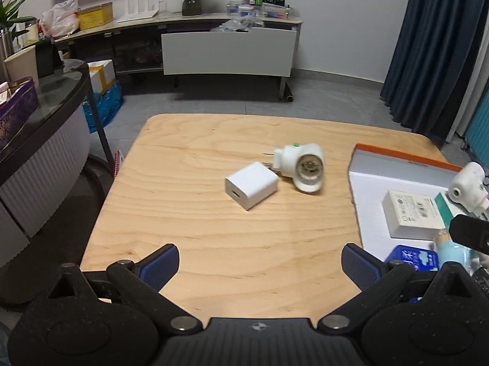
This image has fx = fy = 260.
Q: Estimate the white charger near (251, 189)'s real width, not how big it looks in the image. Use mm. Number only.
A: 56
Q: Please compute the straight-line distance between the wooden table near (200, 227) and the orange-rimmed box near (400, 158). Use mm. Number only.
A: 285
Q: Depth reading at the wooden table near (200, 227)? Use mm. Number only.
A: 271
